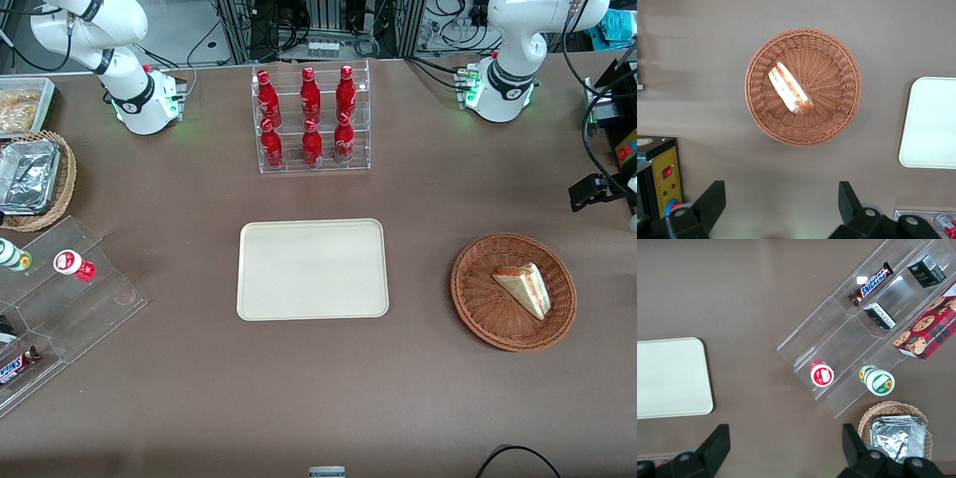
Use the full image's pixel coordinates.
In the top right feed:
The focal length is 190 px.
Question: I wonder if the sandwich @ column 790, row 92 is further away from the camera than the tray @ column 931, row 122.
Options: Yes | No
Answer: No

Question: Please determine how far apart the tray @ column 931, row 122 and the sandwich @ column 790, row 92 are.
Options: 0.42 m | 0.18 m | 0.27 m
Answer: 0.42 m

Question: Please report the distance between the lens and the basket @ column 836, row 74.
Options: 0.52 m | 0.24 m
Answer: 0.52 m

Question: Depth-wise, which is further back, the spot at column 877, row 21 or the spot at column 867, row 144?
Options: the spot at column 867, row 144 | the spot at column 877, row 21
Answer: the spot at column 867, row 144

